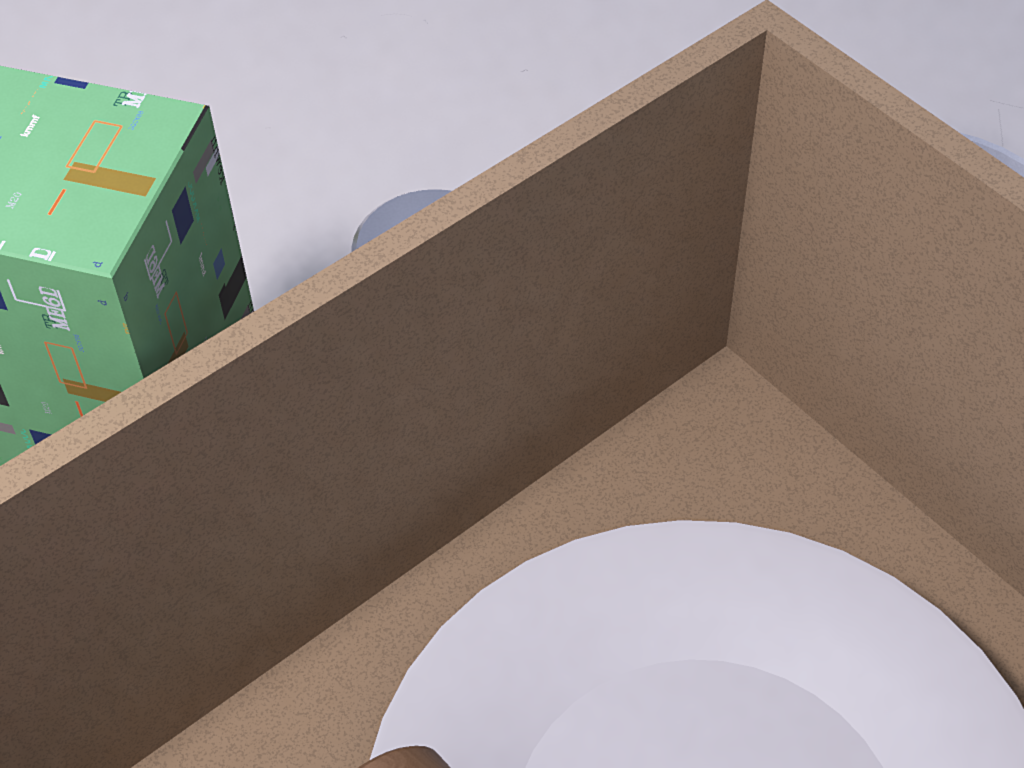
- true distance the point at (780, 69) to the point at (557, 431) (metres): 0.161
- range to the point at (380, 386) (metres): 0.541
- the point at (573, 263) distance to camera (metres): 0.573
